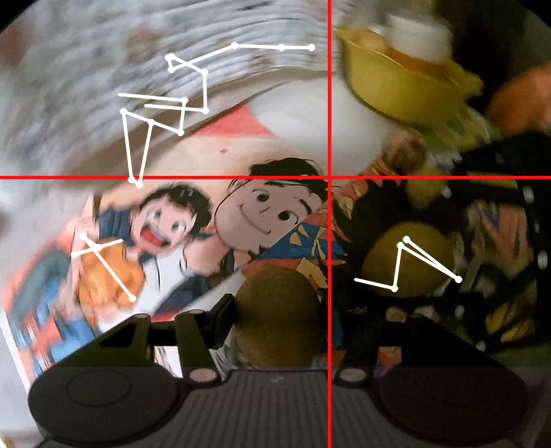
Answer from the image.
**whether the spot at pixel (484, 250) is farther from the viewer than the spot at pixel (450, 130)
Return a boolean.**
false

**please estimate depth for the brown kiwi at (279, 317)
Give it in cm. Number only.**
13.2

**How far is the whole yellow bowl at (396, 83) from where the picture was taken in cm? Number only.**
23.6

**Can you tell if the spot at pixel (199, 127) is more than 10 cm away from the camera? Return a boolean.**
true

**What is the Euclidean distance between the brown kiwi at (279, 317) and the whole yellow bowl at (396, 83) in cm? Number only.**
28.4

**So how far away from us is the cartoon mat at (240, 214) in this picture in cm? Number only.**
22.1

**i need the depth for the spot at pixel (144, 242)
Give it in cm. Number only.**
20.2

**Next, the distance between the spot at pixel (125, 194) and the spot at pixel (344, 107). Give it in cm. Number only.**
29.6

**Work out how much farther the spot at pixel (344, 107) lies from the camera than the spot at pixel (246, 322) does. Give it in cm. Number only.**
17.5

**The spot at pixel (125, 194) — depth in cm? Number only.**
22.3

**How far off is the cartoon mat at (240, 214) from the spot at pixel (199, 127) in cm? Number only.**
12.3

